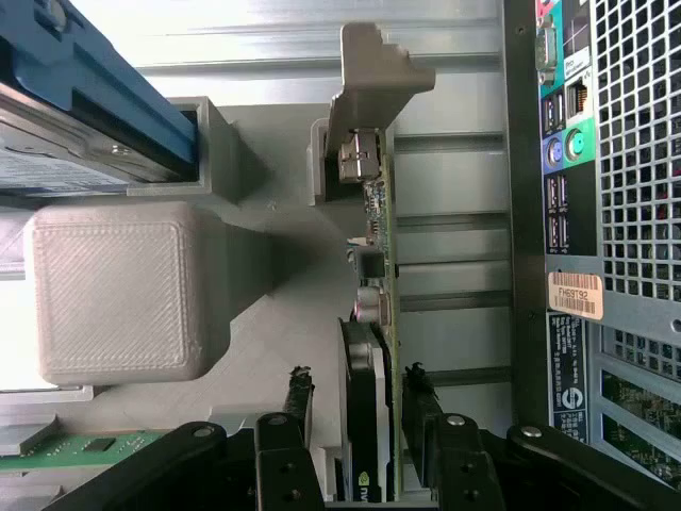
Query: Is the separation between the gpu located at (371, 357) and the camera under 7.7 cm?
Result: no
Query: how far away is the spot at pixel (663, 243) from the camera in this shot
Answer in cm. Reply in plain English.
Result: The spot at pixel (663, 243) sits 12.7 cm from the camera.
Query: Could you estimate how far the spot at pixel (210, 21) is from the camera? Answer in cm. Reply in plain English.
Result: The depth of the spot at pixel (210, 21) is 20.5 cm.
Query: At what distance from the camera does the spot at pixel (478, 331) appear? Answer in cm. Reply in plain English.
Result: The depth of the spot at pixel (478, 331) is 21.3 cm.
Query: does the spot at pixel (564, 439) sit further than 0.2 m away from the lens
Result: no
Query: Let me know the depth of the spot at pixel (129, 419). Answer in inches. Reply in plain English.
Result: Along the camera's viewing axis, the spot at pixel (129, 419) is 8.0 in out.
